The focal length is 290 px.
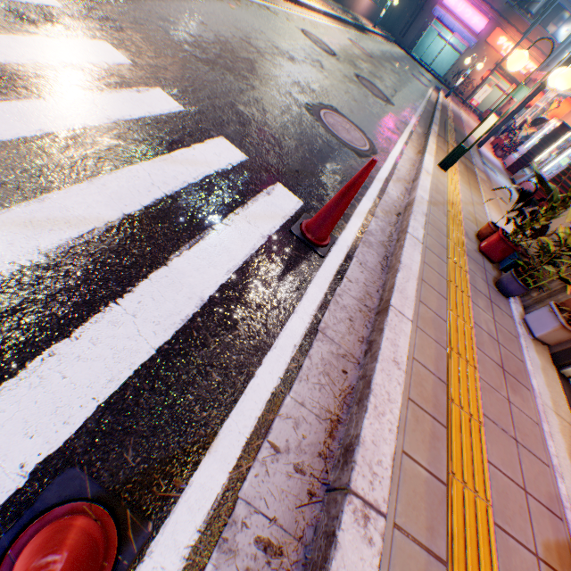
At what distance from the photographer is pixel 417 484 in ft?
4.92

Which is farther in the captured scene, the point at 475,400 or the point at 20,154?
the point at 475,400

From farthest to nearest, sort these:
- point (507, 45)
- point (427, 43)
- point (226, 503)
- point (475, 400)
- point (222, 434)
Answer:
1. point (427, 43)
2. point (507, 45)
3. point (475, 400)
4. point (222, 434)
5. point (226, 503)

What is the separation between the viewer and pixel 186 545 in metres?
1.10

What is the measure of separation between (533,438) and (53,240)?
3542mm

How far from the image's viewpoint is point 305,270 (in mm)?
2357

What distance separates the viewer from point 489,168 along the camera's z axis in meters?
9.80

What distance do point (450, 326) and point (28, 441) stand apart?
2.85 meters

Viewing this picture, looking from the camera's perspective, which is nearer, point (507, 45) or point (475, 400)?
point (475, 400)

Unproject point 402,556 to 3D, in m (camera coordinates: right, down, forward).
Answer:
(0.52, 1.20, 1.26)

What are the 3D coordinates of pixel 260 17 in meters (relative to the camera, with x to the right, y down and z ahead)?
(-0.59, -6.21, 6.61)

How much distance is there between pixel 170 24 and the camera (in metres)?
3.84

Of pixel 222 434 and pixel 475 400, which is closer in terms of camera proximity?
pixel 222 434

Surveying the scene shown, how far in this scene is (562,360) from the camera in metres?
3.14

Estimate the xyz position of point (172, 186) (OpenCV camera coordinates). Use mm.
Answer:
(-849, -741, 2146)

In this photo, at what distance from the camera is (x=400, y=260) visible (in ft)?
9.29

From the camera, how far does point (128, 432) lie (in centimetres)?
121

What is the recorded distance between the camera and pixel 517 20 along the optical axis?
25.2 meters

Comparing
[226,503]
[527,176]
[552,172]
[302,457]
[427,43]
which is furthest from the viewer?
[427,43]

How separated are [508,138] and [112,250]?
1692 cm

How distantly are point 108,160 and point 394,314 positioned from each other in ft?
7.82

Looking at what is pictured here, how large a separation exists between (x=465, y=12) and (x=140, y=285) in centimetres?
3918

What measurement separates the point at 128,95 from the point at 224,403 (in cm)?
273
